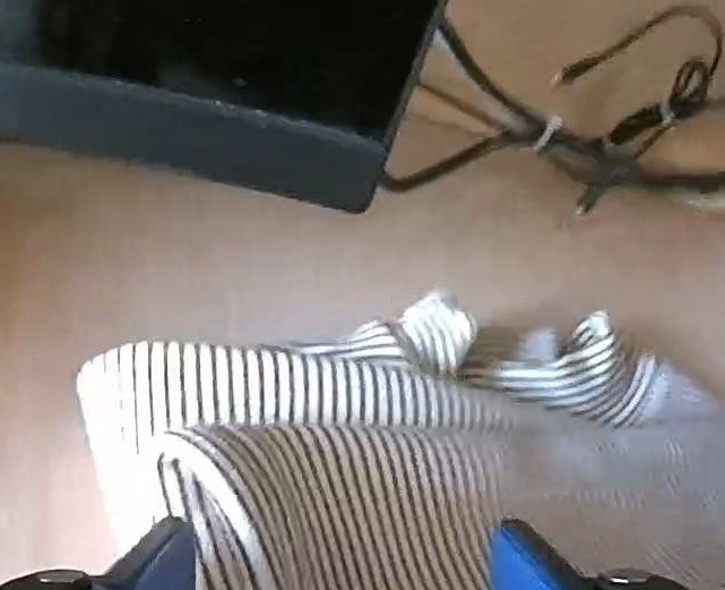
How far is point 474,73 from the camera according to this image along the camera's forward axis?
0.339m

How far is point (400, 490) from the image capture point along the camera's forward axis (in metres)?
0.182

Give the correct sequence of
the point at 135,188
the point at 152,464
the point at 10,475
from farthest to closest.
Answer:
the point at 135,188, the point at 10,475, the point at 152,464

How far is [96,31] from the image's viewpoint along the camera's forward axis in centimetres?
15.8

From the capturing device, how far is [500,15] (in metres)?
0.399

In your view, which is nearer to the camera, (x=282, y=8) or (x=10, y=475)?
(x=282, y=8)

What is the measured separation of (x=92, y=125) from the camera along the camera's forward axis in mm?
166

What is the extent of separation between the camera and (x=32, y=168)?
11.89 inches

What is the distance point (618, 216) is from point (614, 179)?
0.068 feet

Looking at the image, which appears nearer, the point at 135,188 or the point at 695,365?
the point at 135,188

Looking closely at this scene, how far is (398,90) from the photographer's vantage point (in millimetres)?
176

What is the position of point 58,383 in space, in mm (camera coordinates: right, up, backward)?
(-89, -25, -234)

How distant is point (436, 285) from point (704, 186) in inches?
9.26

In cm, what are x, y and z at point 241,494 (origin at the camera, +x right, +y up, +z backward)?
(-2.4, -3.9, -15.9)

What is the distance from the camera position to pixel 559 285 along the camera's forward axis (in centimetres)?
37.5

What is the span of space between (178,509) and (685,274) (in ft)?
1.172

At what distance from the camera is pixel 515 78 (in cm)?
41.8

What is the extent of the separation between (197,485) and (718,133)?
41.7 centimetres

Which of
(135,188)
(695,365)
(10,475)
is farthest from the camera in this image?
(695,365)

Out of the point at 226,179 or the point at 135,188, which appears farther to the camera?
the point at 135,188

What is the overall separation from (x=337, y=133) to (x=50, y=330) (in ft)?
0.407

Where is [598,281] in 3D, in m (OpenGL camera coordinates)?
(0.114, 0.007, -0.394)

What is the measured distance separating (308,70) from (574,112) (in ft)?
0.976
